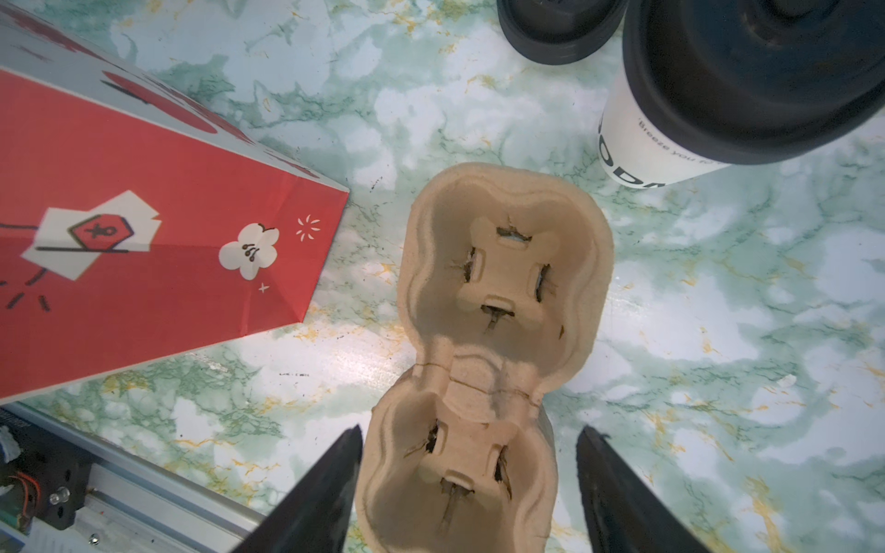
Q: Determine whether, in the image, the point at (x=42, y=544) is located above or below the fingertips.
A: Below.
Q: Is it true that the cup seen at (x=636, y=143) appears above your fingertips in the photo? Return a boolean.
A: True.
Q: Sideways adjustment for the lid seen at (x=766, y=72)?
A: Right 95 mm.
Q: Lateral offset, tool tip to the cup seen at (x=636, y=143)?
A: Right 87 mm.
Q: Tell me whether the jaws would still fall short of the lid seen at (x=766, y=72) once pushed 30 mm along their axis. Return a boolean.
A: True
